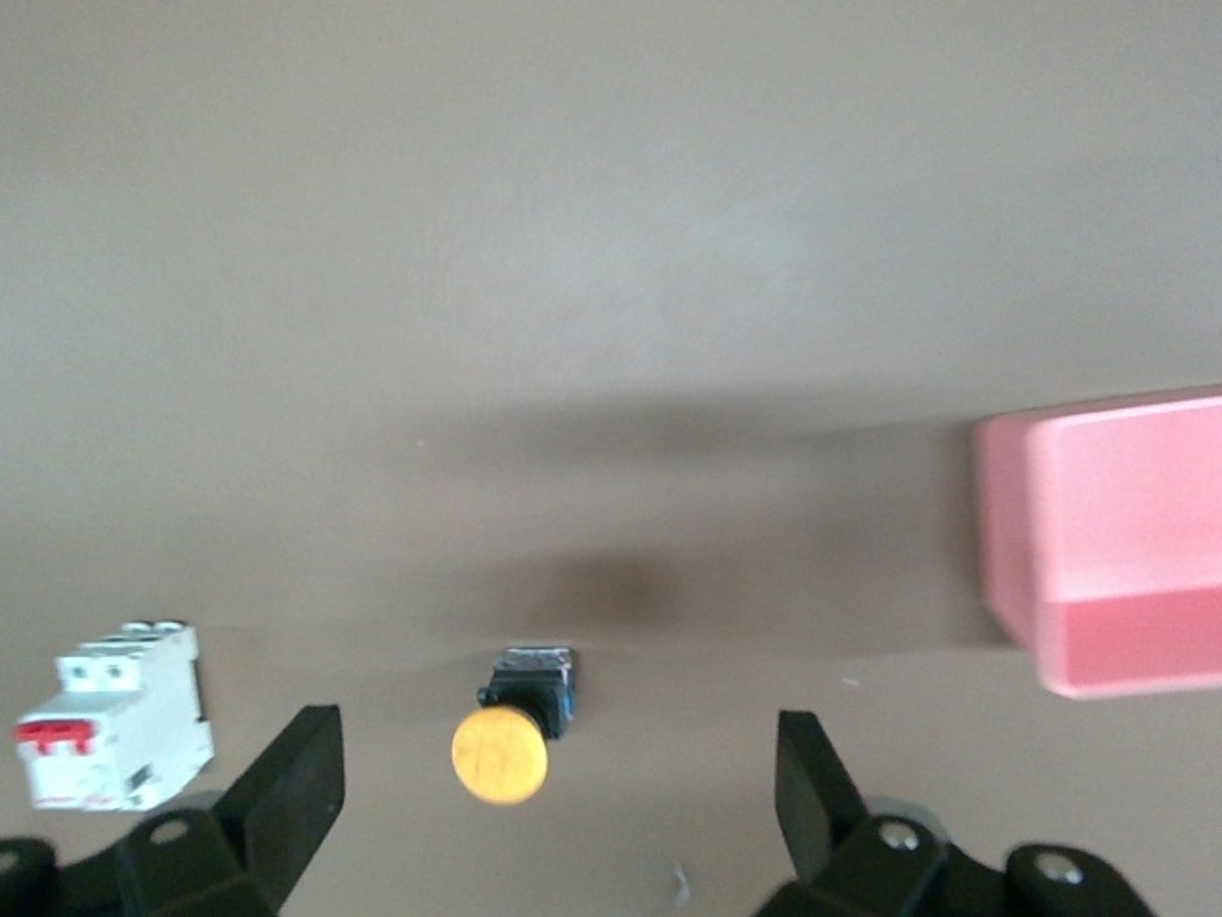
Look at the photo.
closest between the yellow button and the pink bin ... the yellow button
the yellow button width across ... 3.7cm
